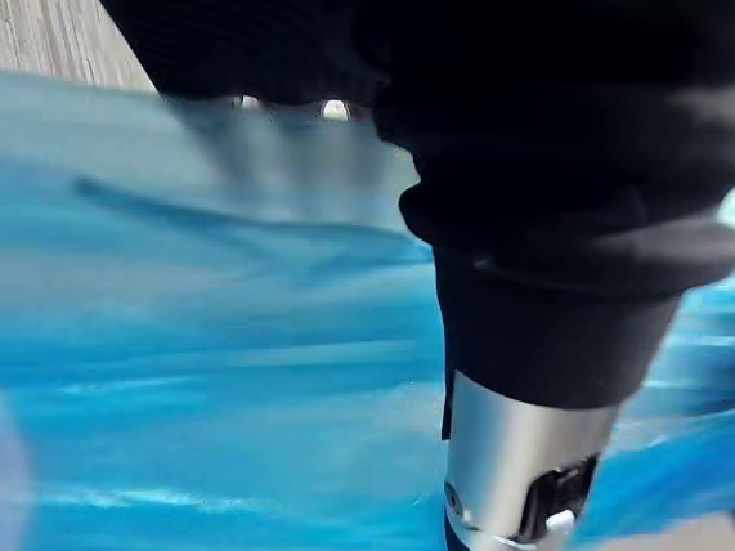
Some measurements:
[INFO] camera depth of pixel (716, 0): 6.1cm.
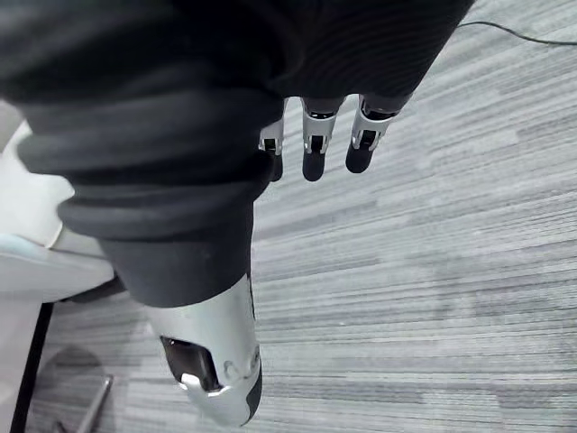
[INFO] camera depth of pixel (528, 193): 49.9cm.
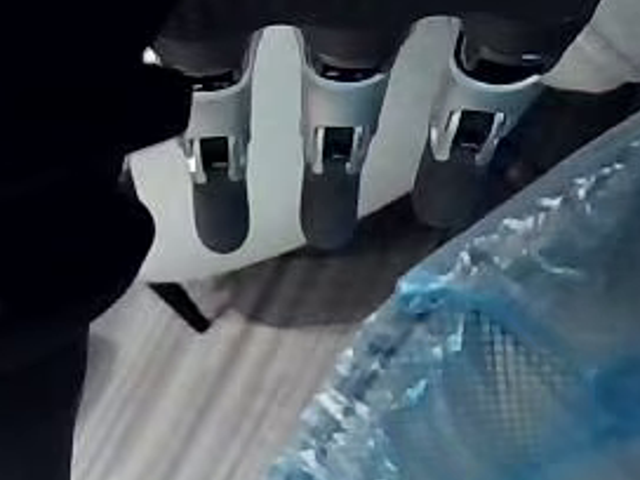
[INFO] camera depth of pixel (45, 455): 6.3cm.
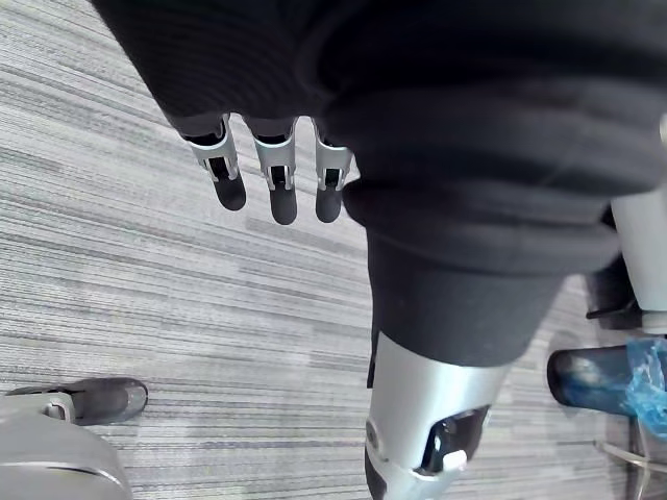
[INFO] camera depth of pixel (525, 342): 6.6cm.
